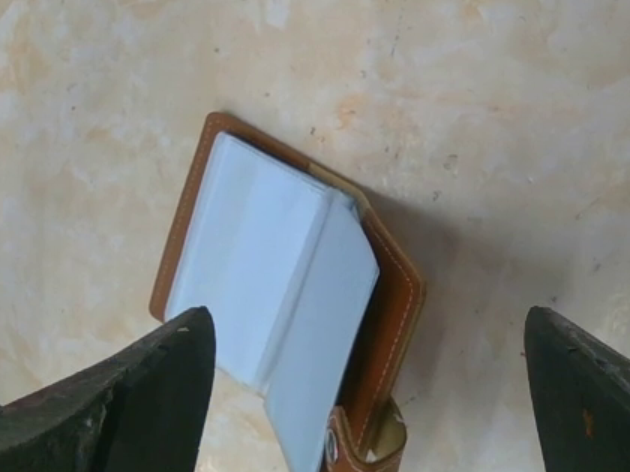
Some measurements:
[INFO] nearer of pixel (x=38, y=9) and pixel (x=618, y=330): pixel (x=618, y=330)
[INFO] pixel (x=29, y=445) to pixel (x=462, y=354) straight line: 7 inches
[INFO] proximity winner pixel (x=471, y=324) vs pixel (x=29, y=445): pixel (x=29, y=445)
